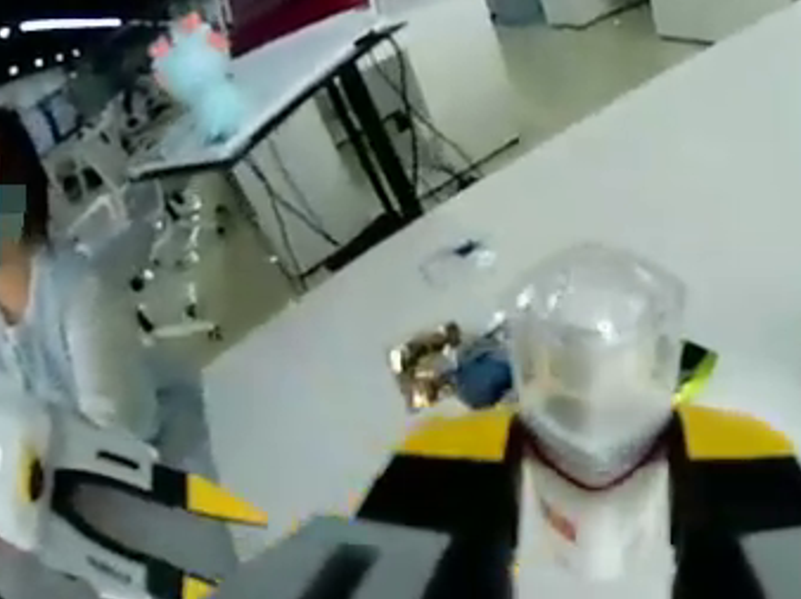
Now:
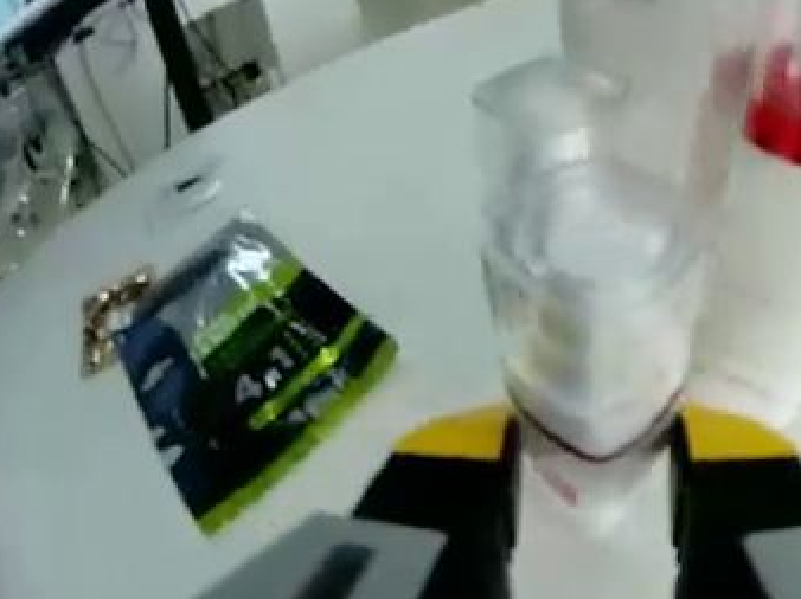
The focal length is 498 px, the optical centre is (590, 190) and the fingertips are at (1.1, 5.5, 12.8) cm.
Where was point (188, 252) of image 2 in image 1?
[498, 305]
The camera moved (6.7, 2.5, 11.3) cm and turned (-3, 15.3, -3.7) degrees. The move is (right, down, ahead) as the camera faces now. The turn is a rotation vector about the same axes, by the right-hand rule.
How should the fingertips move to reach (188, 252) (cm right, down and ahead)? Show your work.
In image 1: (498, 305)
Lens distortion: too large to triangulate
Depth by eye ≈ 22.1 cm
Right of the camera ≈ -23.8 cm
Down from the camera ≈ 3.7 cm
From the fingertips = (right, down, depth) − fingertips = (-23.8, 3.7, 22.1) − (1.1, 5.5, 12.8) = (-24.9, -1.8, 9.3) cm
If I closed now, would that point be between the fingertips? no
